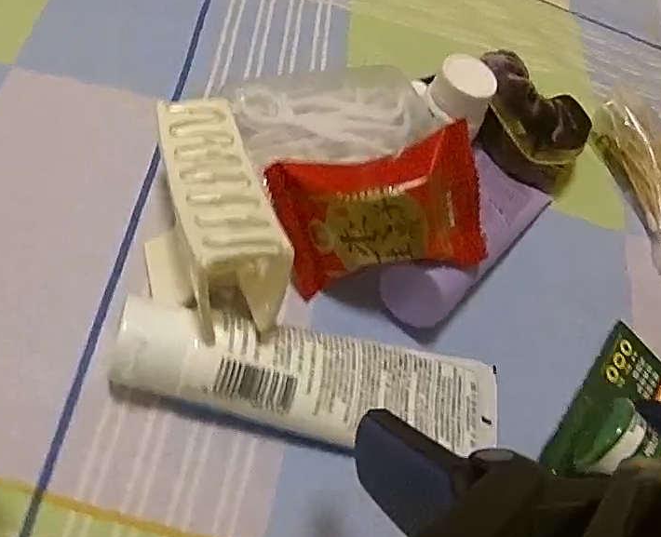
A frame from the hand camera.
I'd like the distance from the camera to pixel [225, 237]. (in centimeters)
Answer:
around 19.0 cm
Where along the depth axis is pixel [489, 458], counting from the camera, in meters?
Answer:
around 0.108 m
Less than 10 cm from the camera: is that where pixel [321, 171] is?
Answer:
nope
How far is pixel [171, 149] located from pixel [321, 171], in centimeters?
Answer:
around 5.1 cm
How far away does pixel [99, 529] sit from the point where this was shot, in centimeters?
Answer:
around 19.5 cm
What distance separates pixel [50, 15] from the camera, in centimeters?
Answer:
around 29.5 cm
